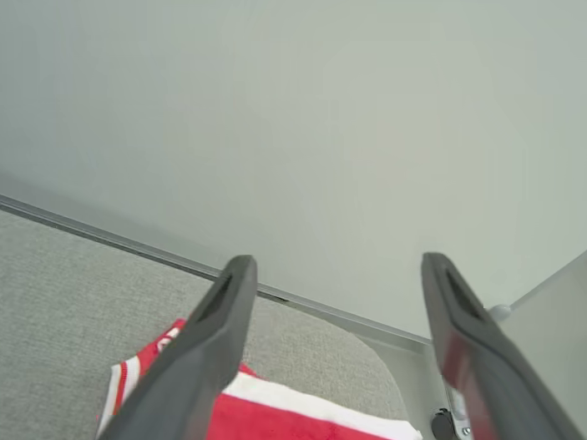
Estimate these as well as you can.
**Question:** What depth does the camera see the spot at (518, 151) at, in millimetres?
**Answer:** 554 millimetres

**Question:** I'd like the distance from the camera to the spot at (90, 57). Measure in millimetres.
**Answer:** 473 millimetres

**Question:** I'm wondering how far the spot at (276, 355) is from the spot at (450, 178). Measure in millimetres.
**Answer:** 406 millimetres

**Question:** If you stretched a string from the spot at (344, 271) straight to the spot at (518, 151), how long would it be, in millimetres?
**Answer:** 329 millimetres

